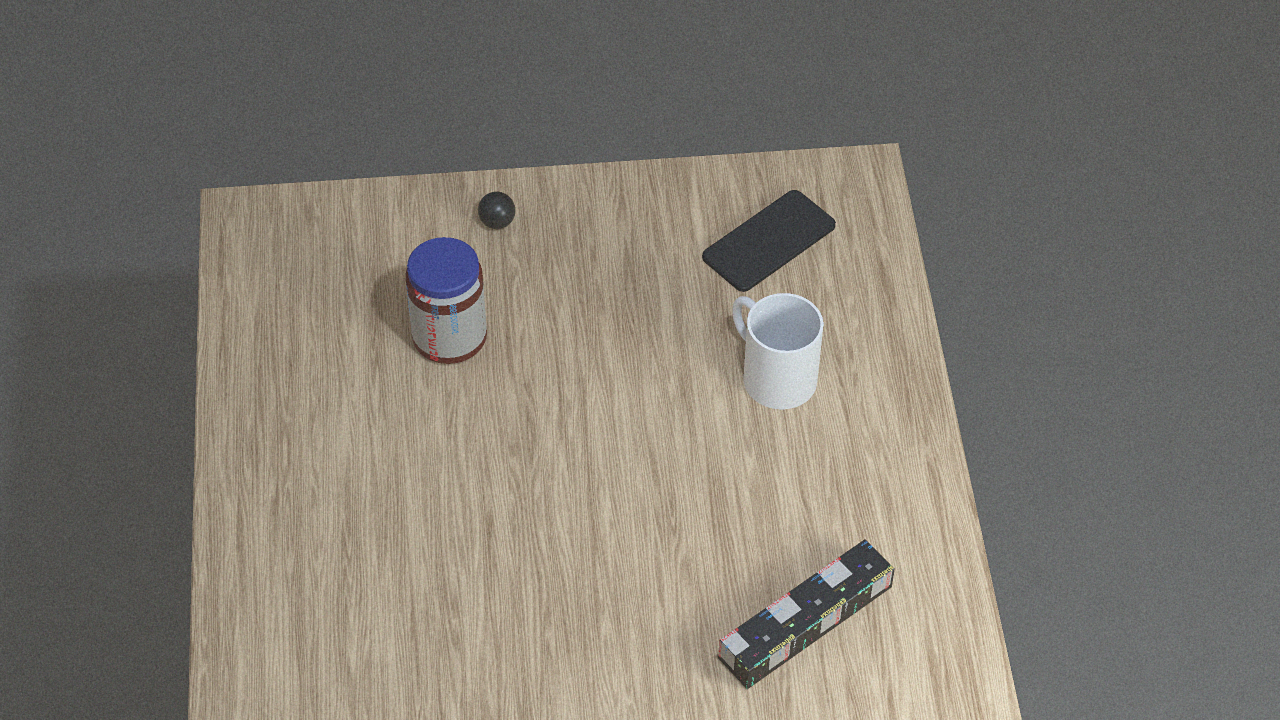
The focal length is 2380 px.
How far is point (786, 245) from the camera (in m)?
2.68
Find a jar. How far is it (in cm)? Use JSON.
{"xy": [446, 300], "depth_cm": 250.1}
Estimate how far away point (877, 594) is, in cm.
240.8
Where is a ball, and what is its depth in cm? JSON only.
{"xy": [496, 210], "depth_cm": 267.4}
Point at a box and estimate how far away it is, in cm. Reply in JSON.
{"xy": [805, 613], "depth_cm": 235.9}
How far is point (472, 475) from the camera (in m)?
2.50
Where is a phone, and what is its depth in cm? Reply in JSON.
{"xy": [768, 240], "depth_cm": 268.8}
